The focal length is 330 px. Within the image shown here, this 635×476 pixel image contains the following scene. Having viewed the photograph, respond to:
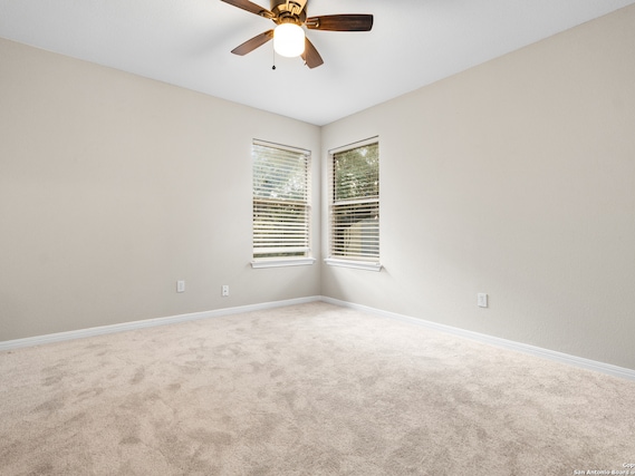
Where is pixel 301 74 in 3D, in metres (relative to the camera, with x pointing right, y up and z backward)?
(-0.16, 1.64, -3.25)

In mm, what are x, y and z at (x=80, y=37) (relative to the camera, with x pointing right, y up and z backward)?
(-1947, 1651, -2646)

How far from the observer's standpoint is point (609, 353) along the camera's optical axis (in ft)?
7.69

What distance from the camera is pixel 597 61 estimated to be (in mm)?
2401

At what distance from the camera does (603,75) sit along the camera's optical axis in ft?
7.79

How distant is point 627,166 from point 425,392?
2078 millimetres

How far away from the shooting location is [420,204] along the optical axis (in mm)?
3575

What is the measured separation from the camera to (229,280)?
3917 mm

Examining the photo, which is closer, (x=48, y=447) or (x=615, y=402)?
(x=48, y=447)

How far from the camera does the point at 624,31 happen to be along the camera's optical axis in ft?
7.51

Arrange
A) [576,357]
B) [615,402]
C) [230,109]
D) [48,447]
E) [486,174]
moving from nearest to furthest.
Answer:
[48,447]
[615,402]
[576,357]
[486,174]
[230,109]

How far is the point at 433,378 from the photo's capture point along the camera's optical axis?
7.30 ft

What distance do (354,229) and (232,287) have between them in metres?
1.75

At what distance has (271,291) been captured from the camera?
14.1 ft

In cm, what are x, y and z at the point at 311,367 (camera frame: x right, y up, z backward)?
(-4, -95, -239)

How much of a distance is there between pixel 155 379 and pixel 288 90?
3.08 meters

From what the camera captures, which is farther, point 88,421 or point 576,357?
point 576,357

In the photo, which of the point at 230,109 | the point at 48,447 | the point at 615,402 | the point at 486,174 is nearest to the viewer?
the point at 48,447

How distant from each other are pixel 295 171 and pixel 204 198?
4.61 feet

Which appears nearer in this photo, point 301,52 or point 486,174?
point 301,52

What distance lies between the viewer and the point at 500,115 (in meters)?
2.92

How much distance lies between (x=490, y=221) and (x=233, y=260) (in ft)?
9.19

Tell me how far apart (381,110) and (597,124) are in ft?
7.02
